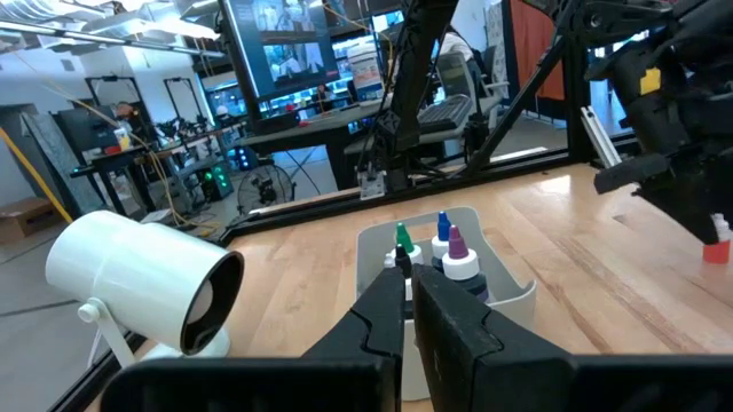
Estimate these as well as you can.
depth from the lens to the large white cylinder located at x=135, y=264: 342 millimeters.
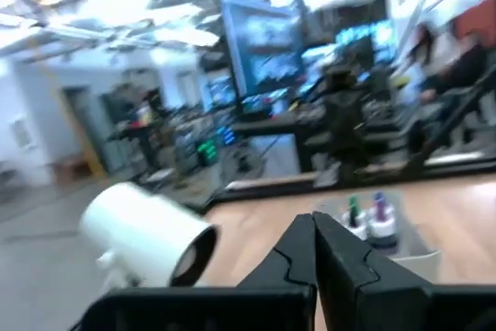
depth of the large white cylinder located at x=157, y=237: 363 millimeters.
